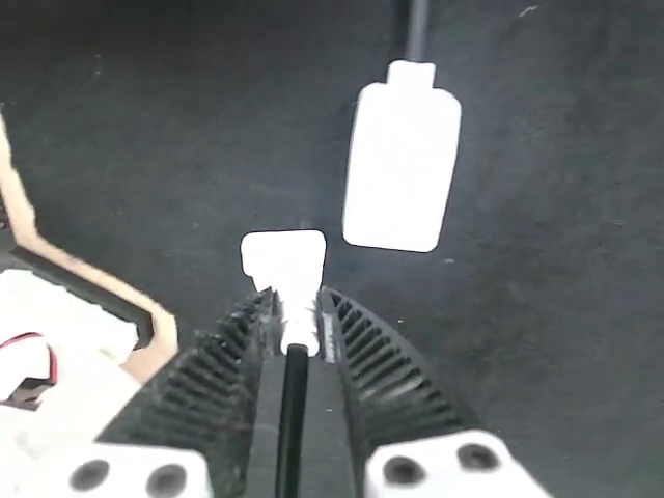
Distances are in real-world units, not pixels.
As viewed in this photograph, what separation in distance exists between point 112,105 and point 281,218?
6.6 cm

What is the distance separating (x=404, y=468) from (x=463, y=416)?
0.017m

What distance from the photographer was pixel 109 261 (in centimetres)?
17.9

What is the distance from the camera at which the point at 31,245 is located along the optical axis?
0.580 feet

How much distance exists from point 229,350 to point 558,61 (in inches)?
4.99

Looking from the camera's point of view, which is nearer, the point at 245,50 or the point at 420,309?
the point at 245,50

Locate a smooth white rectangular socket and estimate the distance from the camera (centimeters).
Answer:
[402, 171], 14.0 centimeters

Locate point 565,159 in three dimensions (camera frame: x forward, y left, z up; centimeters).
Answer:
(15.7, -7.9, 2.8)

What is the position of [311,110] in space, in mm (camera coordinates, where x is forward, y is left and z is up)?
(151, 5, 42)

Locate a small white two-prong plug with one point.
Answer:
(282, 260)

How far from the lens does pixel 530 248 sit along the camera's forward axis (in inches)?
6.79

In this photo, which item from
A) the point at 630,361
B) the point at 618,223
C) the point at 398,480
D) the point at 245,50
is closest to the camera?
the point at 398,480

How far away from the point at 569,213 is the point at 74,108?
0.557 ft

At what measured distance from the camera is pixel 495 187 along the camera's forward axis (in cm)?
16.2

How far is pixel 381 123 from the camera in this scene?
13.7cm

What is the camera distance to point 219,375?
0.094 meters

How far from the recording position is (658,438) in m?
0.218

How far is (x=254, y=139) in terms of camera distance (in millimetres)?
156

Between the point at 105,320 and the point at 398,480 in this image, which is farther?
the point at 105,320
